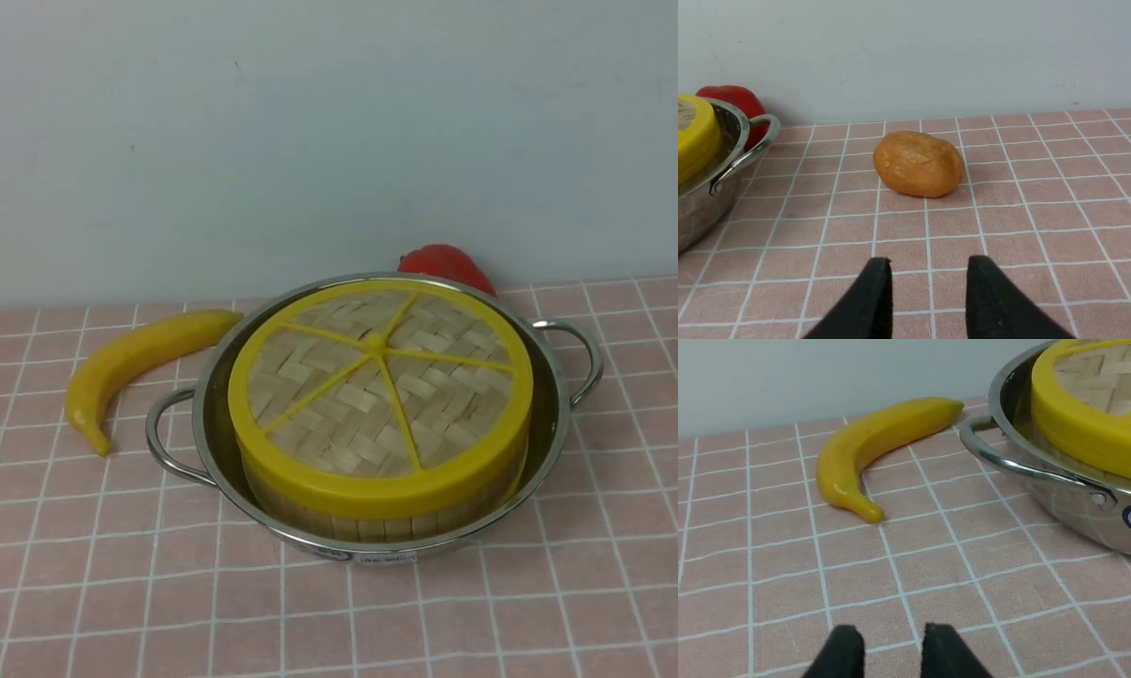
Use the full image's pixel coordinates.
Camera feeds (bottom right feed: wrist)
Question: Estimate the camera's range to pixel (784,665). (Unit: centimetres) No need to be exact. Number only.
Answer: 31

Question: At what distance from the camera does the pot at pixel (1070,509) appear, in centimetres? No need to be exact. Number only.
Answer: 35

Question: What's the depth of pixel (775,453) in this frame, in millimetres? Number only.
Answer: 507

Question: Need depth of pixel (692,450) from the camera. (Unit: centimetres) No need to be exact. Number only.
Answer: 52

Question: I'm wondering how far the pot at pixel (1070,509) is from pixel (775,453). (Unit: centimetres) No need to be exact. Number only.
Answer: 27

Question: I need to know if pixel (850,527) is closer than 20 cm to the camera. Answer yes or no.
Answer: no

